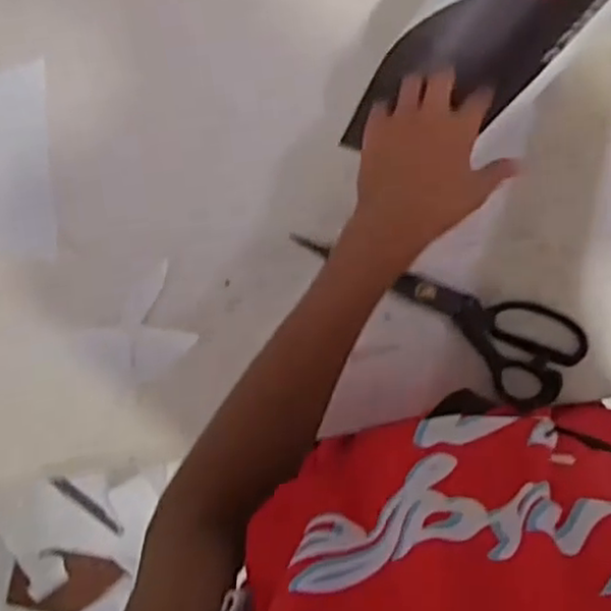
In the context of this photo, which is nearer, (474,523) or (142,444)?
(474,523)

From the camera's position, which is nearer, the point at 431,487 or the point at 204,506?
the point at 431,487

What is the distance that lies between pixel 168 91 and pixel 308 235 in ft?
0.542

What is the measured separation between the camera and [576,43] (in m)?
0.523

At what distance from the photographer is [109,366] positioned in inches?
24.55

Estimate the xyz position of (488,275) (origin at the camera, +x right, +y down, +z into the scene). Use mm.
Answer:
(146, -24, 582)

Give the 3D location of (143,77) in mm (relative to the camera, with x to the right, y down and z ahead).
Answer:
(-133, -187, 611)

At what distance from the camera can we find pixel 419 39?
57.0 cm

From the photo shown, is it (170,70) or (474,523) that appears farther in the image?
(170,70)

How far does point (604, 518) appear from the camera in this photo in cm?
33.6

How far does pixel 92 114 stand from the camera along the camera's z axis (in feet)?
2.021

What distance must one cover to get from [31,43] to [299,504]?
45.1cm

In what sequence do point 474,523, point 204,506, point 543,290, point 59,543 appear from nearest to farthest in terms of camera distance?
point 474,523 < point 204,506 < point 543,290 < point 59,543

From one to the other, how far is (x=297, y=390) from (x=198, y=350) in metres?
0.159

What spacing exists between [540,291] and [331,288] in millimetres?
190

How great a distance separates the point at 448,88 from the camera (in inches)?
20.57

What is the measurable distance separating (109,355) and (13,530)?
3.470 ft

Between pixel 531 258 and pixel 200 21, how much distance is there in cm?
33.1

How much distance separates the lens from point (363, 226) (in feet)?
1.678

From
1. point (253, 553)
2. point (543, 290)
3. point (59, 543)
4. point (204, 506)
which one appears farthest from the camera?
point (59, 543)

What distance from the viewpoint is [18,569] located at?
1519 mm

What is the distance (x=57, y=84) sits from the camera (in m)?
0.620

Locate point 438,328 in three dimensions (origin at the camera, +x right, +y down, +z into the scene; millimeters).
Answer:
(109, 19, 595)
